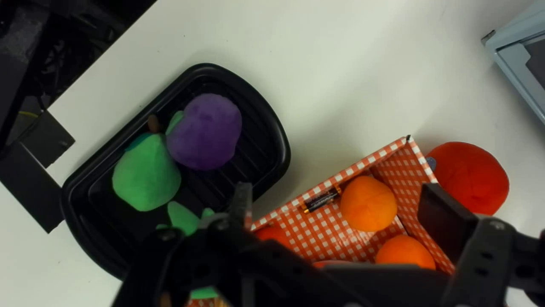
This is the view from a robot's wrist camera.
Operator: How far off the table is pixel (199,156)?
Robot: Relative to the table, the height of pixel (199,156) is 6.1 cm.
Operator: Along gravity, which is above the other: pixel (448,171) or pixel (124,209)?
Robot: Of pixel (448,171) and pixel (124,209), pixel (448,171) is higher.
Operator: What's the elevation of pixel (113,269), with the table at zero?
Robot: Pixel (113,269) is 3.1 cm above the table.
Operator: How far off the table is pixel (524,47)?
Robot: Pixel (524,47) is 6.5 cm above the table.
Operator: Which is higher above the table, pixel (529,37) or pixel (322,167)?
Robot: Of pixel (529,37) and pixel (322,167), pixel (529,37) is higher.
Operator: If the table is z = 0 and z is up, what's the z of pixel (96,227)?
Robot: Measured up from the table, pixel (96,227) is at 1.9 cm.
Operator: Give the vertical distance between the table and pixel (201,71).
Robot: Relative to the table, the height of pixel (201,71) is 3.1 cm.
